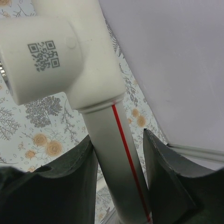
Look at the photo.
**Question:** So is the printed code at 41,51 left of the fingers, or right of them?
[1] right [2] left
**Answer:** [2]

